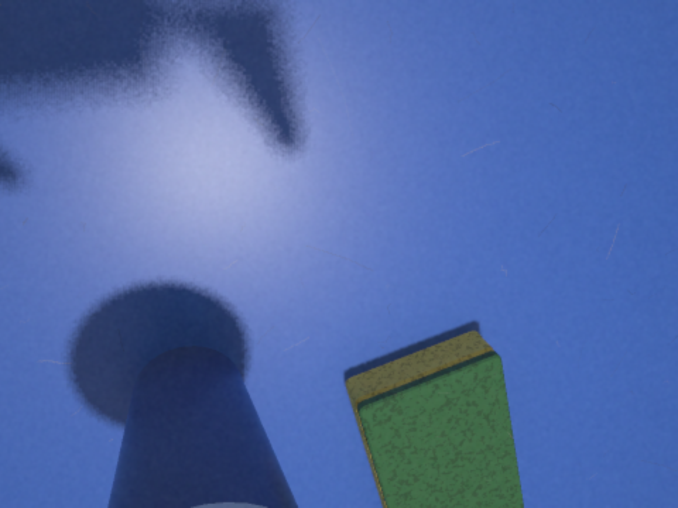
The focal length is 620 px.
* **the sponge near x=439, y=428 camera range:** 30.7 cm.
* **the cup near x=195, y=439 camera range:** 21.2 cm.
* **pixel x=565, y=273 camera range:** 32.4 cm.
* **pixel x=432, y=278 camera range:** 30.3 cm.
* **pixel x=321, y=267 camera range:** 28.3 cm.
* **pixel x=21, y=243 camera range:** 24.2 cm.
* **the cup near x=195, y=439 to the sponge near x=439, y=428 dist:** 13.9 cm.
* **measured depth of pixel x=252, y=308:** 28.2 cm.
